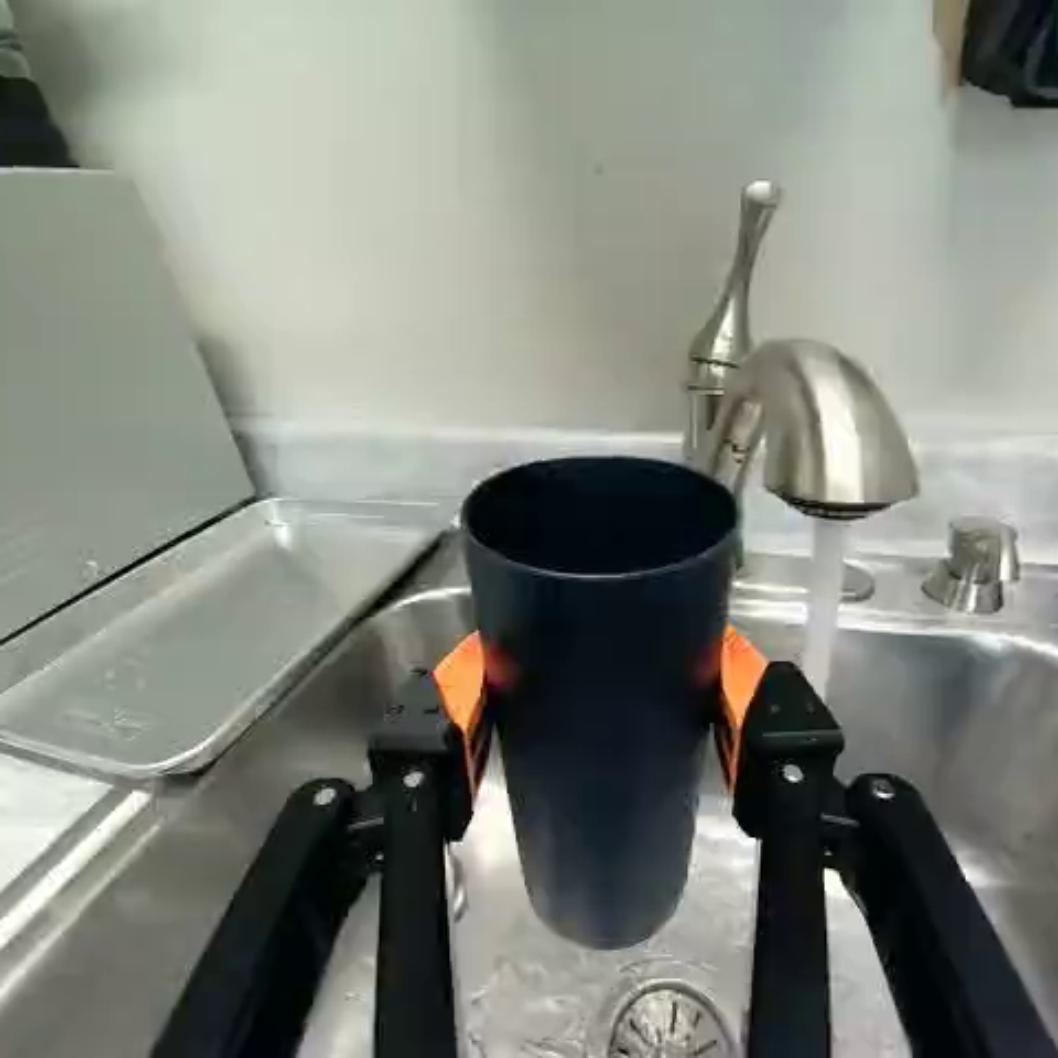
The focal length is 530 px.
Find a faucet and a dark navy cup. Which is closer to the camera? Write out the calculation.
Faucet: at (838, 461), depth ~ 18.1 cm
Dark navy cup: at (633, 673), depth ~ 12.0 cm
Depths: 12.0 < 18.1
Closer to the camera: dark navy cup
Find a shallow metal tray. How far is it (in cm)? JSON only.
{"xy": [133, 684], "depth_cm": 36.3}
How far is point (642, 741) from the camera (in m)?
0.13
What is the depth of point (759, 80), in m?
0.37
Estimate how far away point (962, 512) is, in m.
0.46
